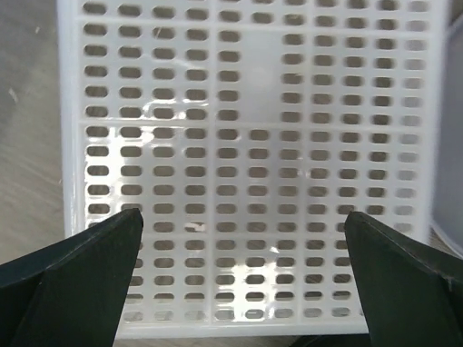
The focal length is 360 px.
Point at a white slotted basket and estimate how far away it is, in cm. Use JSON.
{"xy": [251, 94], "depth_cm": 17.9}
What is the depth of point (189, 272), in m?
0.185
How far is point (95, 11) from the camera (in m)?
0.167
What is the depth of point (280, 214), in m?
0.188
